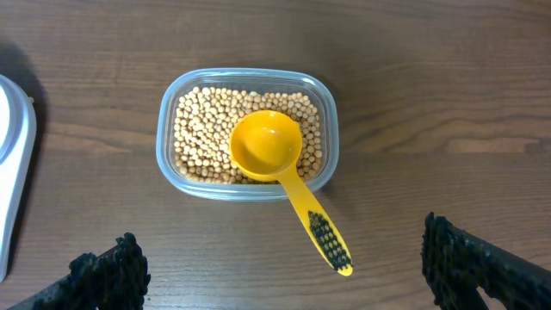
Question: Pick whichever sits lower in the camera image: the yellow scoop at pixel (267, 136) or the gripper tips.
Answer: the gripper tips

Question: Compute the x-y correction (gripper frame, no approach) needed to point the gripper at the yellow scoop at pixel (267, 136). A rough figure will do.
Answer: 6 millimeters to the left and 26 millimeters down

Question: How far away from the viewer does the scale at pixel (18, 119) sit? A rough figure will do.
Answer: ~281 millimeters

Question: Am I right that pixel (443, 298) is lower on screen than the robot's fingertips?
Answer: yes

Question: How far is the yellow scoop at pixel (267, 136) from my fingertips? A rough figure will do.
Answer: ~181 millimeters

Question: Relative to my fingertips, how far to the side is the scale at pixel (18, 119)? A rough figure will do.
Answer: 259 millimeters to the left

